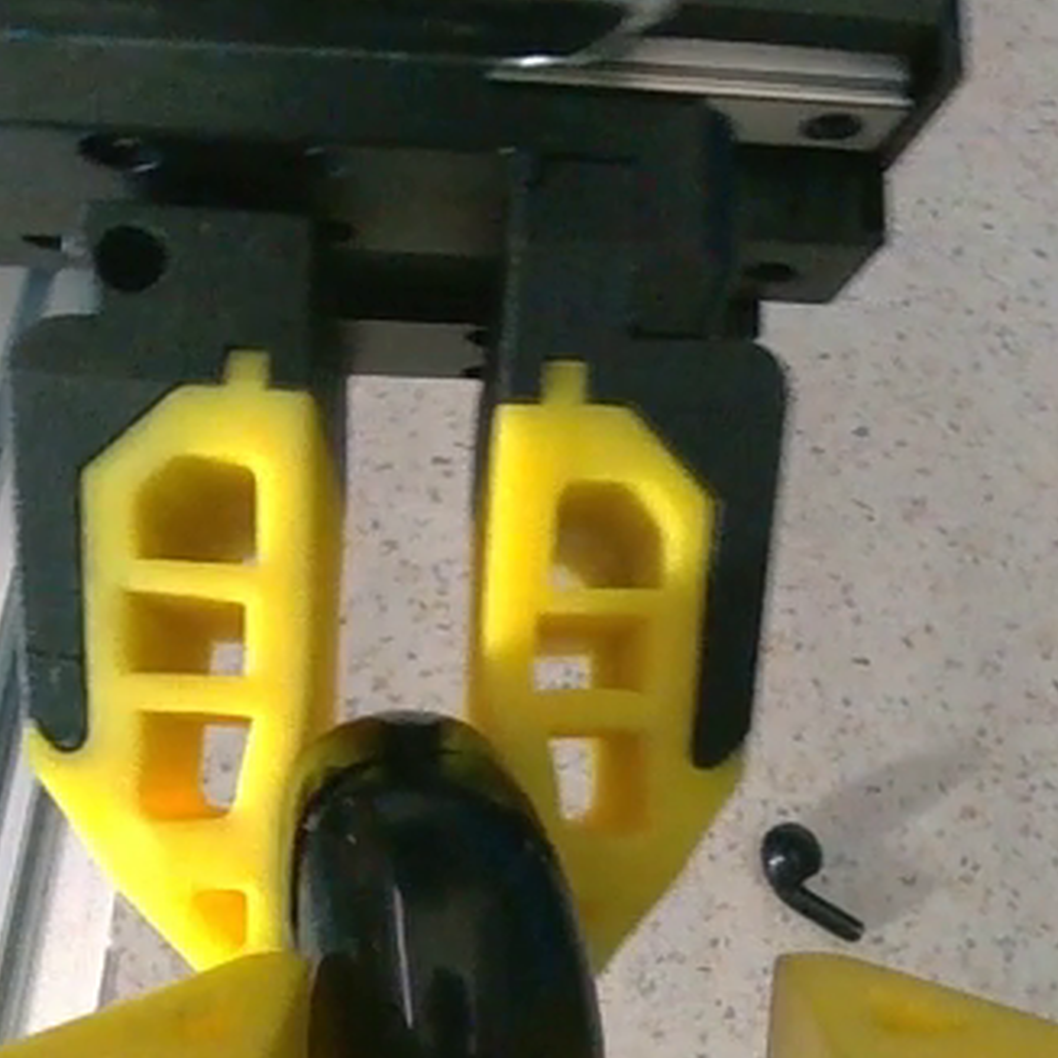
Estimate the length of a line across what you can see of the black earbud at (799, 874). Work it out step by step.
Physical size ≈ 2.9 cm
Endpoints: (774, 826), (832, 934)
Size in the image = √((832 − 774)² + (934 − 826)²) = 123 px
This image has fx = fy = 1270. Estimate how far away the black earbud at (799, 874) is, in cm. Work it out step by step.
Distance from the camera = focal length × physical size ÷ size in the image = 1270 × 2.9 ÷ 123 = 29.9 cm
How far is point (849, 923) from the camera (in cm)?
30.7
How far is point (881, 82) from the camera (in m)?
0.118
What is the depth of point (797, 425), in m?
0.375
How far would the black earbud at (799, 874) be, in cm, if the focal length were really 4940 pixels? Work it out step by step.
Distance from the camera = focal length × physical size ÷ size in the image = 4940 × 2.9 ÷ 123 = 116.5 cm
